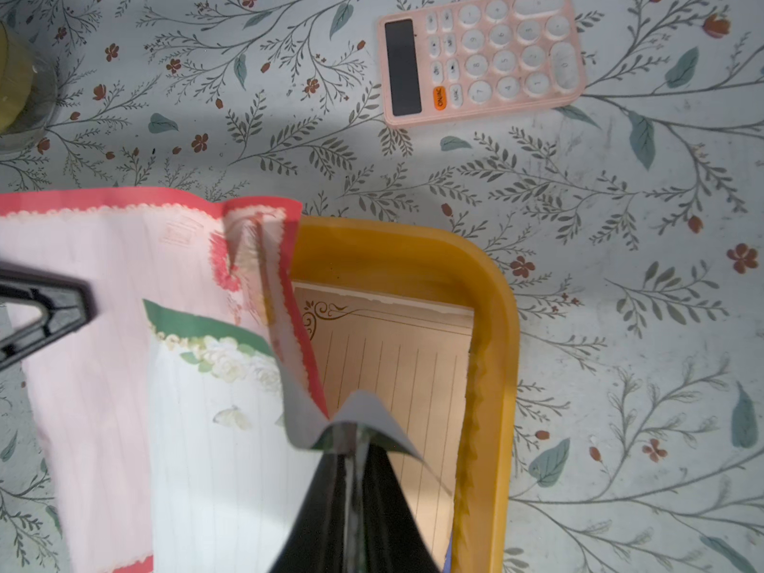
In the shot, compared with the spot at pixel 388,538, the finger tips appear higher.
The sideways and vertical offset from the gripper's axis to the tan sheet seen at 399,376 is 3 centimeters right and 6 centimeters down.
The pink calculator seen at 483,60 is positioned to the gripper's right.
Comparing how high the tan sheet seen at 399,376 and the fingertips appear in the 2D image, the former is higher.
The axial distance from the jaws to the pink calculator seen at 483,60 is 22 centimeters.
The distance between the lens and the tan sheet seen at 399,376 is 22 centimeters.
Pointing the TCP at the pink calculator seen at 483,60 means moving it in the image up.
